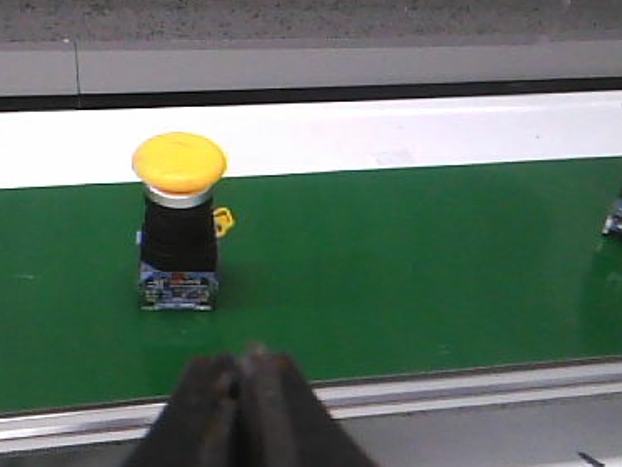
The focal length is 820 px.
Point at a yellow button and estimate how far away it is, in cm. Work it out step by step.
Location: (174, 162)
Opposite edges: (132, 163), (225, 163)
Apparent size = 225 − 132 = 93 px
Actual size ≈ 3.8 cm
Distance = focal length × actual size / apparent size = 820 × 3.8 / 93 = 33.5 cm
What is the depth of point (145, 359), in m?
0.338
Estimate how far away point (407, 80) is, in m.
0.661
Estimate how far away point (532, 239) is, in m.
0.416
